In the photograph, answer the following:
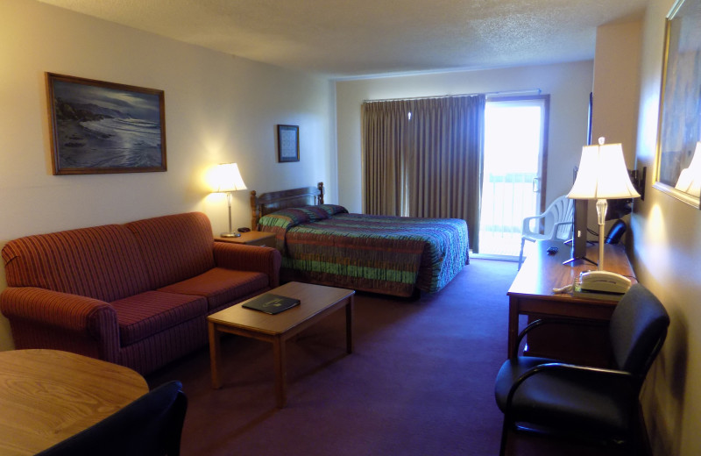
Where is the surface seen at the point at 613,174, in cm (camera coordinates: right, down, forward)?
(134, -27, 234)

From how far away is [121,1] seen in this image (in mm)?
3039

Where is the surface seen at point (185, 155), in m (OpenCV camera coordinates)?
(-1.51, -0.66, 4.21)

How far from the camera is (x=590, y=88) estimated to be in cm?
536

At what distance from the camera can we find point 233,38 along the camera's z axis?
4.07m

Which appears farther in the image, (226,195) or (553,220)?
(553,220)

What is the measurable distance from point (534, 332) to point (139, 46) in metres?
3.60

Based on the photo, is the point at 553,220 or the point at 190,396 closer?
the point at 190,396

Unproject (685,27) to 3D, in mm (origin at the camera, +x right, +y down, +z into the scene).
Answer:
(1324, -791, 1822)

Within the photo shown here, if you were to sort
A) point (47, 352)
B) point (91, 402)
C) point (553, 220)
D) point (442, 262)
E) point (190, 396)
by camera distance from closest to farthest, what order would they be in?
point (91, 402), point (47, 352), point (190, 396), point (442, 262), point (553, 220)

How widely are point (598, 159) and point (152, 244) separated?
3112mm

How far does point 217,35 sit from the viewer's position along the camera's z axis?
3971 millimetres

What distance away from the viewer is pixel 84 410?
1303 mm

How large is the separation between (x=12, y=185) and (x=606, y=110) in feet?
14.6

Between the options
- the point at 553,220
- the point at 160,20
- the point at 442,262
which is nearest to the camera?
the point at 160,20

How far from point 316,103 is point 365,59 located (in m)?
1.33

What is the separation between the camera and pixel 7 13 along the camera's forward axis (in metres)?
2.87

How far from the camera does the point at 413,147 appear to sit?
20.3 ft

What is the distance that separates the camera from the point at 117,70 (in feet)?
11.7

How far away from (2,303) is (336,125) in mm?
4799

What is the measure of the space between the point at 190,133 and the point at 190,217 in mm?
810

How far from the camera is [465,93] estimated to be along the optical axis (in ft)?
19.4

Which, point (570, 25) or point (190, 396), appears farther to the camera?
point (570, 25)
